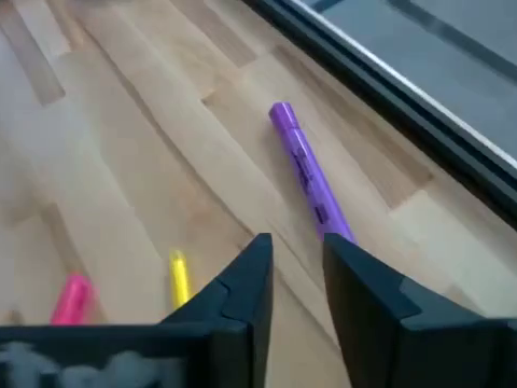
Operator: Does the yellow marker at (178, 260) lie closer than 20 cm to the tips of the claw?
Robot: Yes.
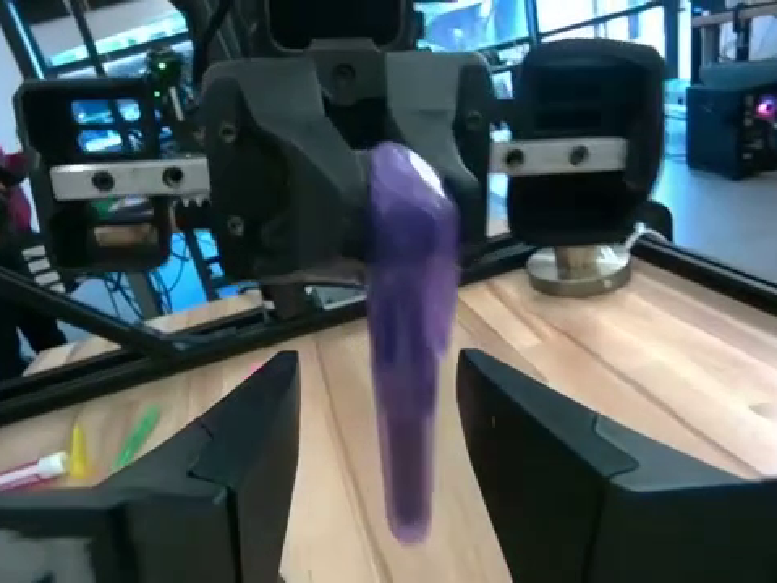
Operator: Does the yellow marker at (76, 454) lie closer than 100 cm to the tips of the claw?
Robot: Yes.
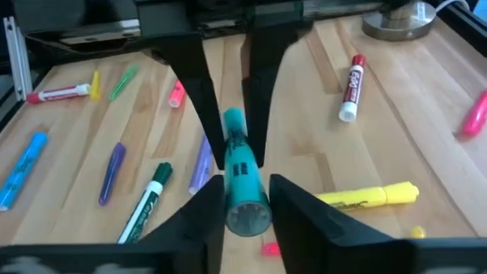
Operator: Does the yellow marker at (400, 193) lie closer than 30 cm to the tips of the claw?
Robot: Yes.
